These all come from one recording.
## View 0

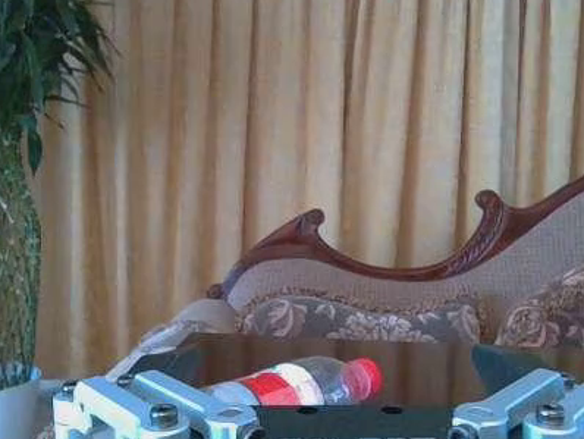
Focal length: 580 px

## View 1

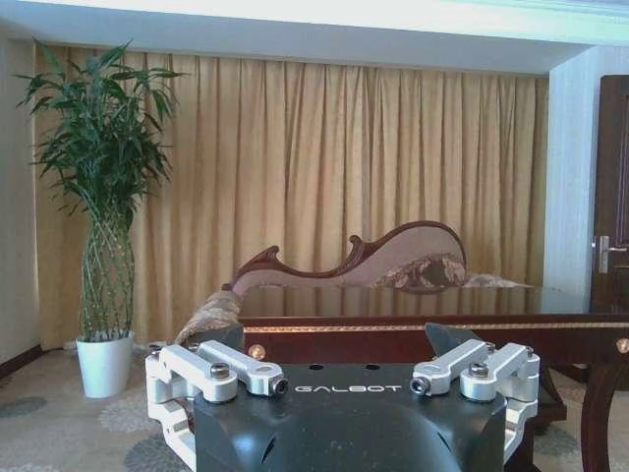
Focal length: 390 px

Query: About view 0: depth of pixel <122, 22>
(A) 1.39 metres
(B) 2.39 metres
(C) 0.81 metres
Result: B
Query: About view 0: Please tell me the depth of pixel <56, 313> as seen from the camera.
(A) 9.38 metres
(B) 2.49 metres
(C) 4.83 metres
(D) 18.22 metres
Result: B
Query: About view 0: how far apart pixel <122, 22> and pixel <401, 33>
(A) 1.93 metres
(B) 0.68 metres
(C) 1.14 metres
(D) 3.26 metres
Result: C
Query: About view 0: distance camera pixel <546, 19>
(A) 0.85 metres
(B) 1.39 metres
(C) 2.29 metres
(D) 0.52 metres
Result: C
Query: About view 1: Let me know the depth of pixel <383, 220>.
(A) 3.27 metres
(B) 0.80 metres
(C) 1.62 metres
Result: A
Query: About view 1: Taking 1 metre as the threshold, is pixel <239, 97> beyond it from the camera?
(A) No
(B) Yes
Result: B
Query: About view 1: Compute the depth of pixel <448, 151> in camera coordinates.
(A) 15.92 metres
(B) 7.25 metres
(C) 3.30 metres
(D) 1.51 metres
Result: C
